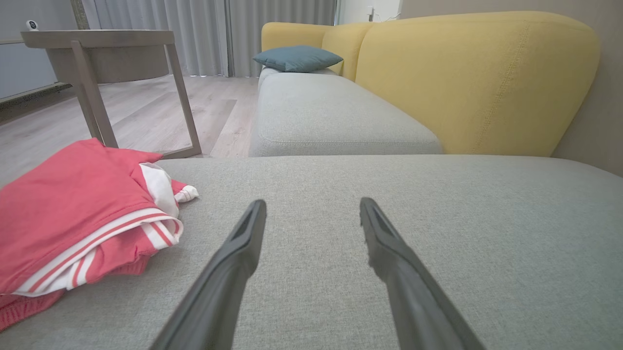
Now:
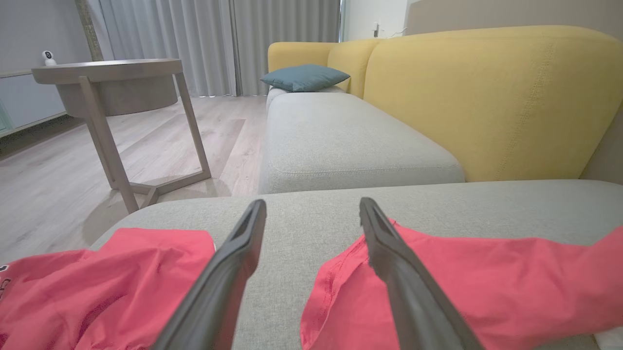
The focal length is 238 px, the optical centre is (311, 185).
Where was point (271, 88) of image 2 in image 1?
[264, 68]
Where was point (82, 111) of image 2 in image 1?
[72, 77]
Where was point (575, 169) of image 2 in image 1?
[547, 147]
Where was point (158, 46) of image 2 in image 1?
[148, 22]
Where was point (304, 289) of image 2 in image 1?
[284, 221]
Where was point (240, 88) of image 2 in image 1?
[232, 69]
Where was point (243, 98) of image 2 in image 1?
[235, 79]
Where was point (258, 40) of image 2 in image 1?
[252, 21]
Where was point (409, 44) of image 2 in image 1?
[401, 28]
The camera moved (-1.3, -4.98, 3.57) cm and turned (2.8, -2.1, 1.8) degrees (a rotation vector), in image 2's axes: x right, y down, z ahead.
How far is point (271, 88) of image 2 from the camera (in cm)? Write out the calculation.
Same point in image 1: (264, 68)
Lens distortion: small
With the camera's turn undone = (264, 68) rotated by (-2.8, 2.1, -1.8) degrees = (271, 84)
Disparity in y = 84 - 88 = -4 px, too small to triangulate
Estimated depth ≈ 184.6 cm
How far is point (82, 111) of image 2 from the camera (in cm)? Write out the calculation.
Same point in image 1: (72, 77)
Lens distortion: too large to triangulate
Estimated depth ≈ 71.4 cm
